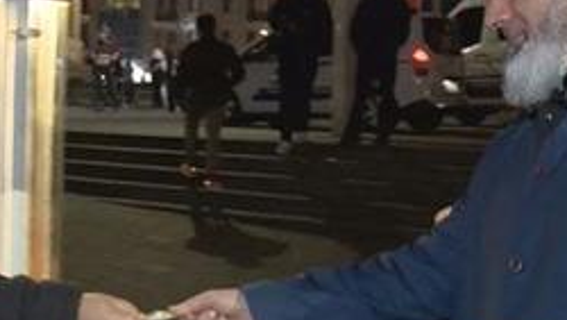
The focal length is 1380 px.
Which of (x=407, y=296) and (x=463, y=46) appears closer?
(x=407, y=296)

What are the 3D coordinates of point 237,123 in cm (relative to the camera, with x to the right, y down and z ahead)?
(-68, -53, 2009)

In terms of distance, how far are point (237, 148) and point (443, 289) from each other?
42.0ft

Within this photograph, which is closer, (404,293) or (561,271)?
(561,271)

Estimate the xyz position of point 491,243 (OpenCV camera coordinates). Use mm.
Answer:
(375, 152, 2481)

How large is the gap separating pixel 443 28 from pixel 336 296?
1605 cm

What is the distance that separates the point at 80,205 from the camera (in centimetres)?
1469

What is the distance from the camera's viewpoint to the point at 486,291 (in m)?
2.46

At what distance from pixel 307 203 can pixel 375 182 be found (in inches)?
29.6

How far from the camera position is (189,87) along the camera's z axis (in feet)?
45.0

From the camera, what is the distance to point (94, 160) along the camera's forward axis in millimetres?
16723

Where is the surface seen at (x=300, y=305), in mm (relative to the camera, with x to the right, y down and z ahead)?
(34, 285, 2707)

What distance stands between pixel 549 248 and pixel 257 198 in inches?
450

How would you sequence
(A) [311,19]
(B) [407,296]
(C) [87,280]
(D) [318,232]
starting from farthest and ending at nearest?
1. (A) [311,19]
2. (D) [318,232]
3. (C) [87,280]
4. (B) [407,296]

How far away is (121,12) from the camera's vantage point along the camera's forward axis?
2224 inches

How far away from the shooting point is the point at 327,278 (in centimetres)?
277

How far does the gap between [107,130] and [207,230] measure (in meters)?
6.83

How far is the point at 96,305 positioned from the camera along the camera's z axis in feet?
7.85

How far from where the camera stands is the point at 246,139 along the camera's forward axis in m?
16.8

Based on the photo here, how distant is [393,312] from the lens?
2735 mm

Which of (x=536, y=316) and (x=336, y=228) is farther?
(x=336, y=228)

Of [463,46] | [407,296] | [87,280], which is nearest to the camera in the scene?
[407,296]

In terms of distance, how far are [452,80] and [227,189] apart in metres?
5.11
